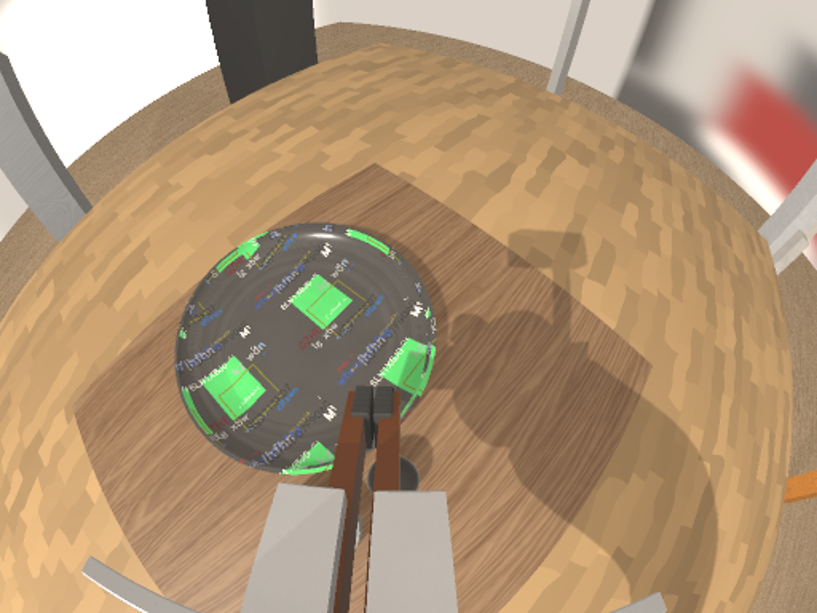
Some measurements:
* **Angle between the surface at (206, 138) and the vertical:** 90°
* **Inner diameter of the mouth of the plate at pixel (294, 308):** 0.197 m
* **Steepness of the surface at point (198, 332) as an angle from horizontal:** 31°
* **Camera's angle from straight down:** 30°
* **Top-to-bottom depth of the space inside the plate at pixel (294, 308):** 0.021 m
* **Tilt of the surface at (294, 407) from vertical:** 90°
